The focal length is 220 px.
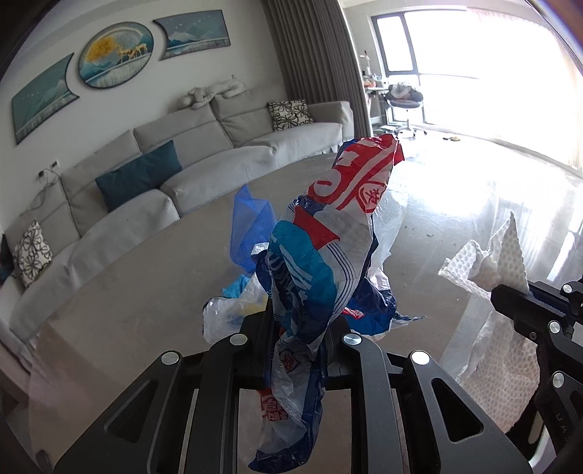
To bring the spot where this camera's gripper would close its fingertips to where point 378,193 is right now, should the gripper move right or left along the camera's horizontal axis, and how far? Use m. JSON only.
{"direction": "right", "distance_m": 0.031}

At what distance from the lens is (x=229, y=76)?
1.710m

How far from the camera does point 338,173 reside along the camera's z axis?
7.8cm

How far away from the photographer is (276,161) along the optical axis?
140.1 centimetres

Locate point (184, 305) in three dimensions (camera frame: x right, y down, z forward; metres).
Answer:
(-0.164, 0.093, 0.306)

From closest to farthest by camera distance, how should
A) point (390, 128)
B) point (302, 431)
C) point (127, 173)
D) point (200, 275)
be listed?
point (302, 431), point (200, 275), point (127, 173), point (390, 128)

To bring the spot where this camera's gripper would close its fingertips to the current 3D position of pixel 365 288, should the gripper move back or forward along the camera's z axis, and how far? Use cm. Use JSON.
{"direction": "back", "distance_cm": 3.8}

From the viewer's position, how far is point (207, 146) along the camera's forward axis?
5.201ft

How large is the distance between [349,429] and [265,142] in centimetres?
163.1

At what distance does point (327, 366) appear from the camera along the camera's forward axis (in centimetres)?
6.4

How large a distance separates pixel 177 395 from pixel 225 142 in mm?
1928

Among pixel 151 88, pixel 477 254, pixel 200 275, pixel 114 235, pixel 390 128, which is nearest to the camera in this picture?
pixel 477 254

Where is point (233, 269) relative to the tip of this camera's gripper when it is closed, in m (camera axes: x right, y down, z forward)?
(-0.096, 0.005, 0.224)

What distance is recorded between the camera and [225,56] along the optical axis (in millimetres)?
1598

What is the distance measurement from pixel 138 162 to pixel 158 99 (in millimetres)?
742

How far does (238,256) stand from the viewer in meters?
0.311

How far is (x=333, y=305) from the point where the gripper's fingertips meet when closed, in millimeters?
62

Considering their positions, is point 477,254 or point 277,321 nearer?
point 277,321

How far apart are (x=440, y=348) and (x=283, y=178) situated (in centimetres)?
60.7

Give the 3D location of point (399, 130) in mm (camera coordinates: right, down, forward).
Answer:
(1573, -1671, 2713)

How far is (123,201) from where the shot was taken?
1169 millimetres

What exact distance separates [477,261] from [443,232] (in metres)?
0.085

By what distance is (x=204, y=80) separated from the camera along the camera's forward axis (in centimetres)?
158.3

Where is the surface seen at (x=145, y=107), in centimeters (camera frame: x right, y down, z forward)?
(-126.4, -118.7, 135.0)

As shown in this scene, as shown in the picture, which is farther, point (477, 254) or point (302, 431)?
point (477, 254)

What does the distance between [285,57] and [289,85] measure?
0.381 m

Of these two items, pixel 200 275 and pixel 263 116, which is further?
pixel 263 116
